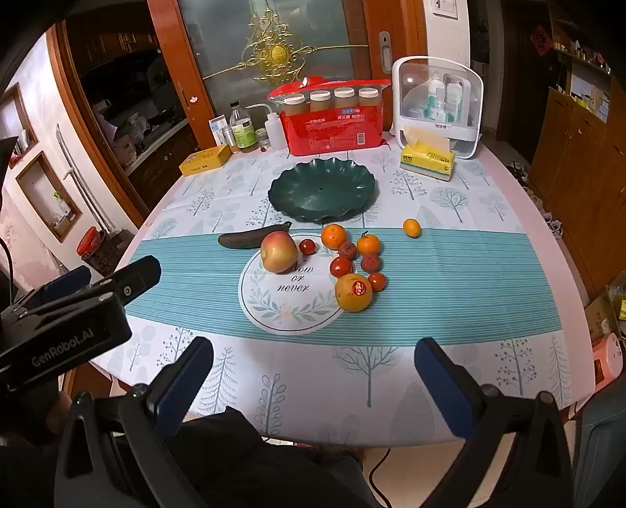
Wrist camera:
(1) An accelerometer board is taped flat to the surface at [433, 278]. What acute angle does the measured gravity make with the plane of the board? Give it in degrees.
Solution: ~90°
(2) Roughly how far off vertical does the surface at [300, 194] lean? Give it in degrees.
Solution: ~89°
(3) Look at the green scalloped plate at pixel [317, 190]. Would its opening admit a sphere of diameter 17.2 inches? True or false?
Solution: false
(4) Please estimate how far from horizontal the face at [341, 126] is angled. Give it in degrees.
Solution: ~83°
